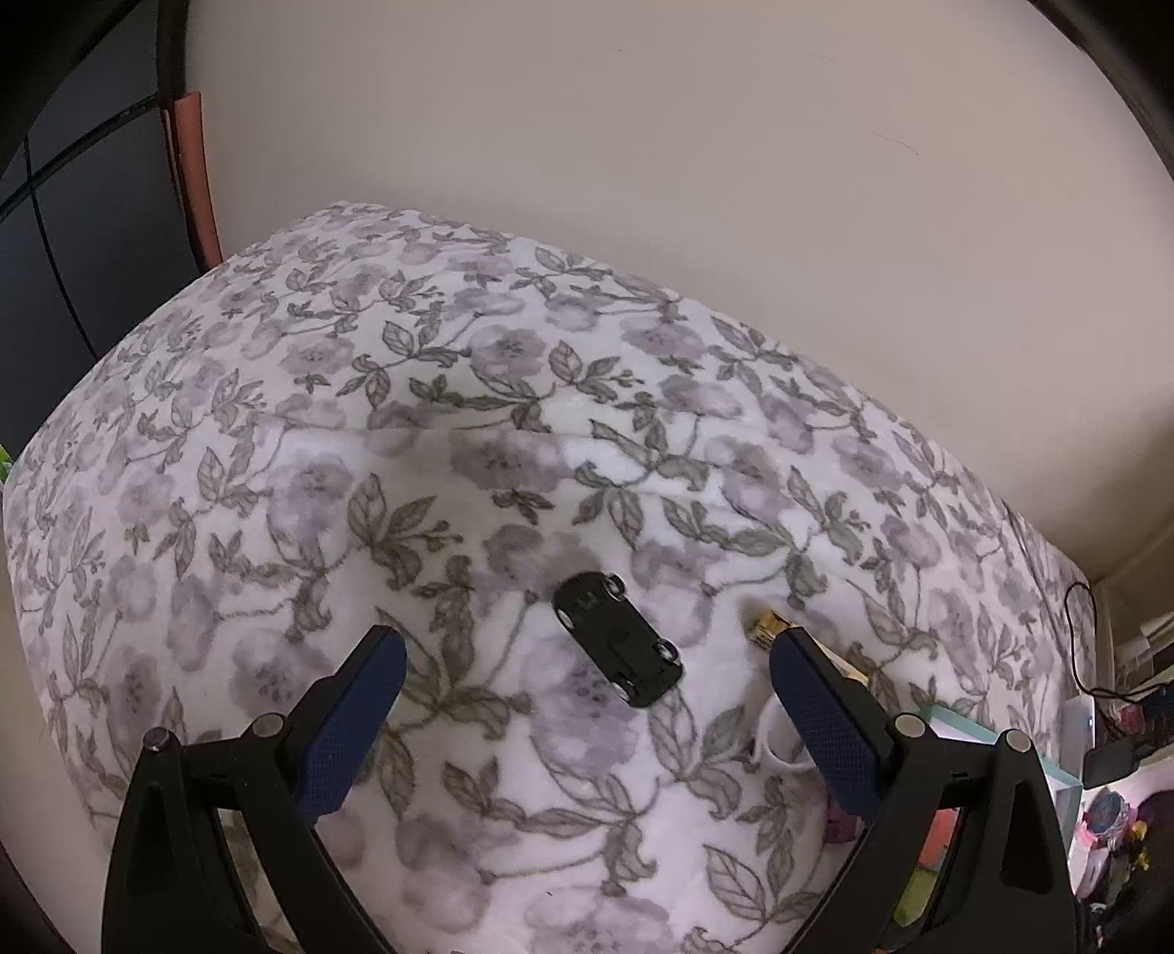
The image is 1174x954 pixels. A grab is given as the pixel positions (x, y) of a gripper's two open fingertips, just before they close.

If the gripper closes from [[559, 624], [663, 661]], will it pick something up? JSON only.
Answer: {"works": false, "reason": "too_narrow"}

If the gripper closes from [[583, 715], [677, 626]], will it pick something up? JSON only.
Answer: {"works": true}

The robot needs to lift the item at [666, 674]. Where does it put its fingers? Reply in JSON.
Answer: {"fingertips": [[566, 674], [653, 614]]}

